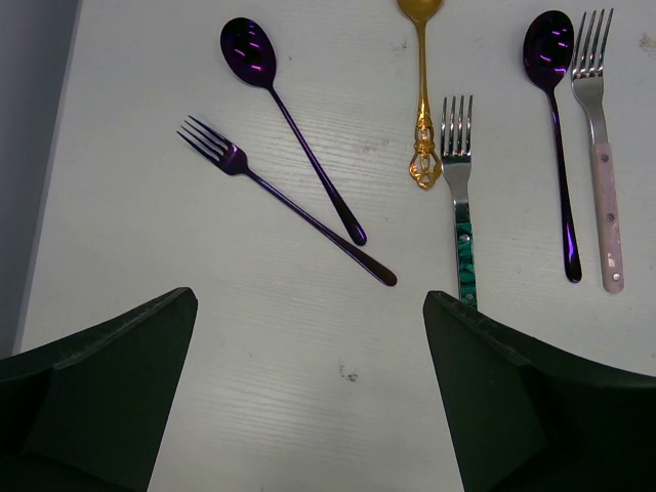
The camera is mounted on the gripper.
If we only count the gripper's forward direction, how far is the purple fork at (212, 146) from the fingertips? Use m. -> 0.198m
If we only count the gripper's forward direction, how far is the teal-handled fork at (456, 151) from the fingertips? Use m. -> 0.186m
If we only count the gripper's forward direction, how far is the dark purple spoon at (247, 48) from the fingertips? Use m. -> 0.244m
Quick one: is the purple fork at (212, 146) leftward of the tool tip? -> Yes
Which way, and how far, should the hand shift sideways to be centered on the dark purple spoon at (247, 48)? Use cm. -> Left: 5.6cm
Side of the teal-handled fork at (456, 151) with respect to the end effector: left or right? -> Right
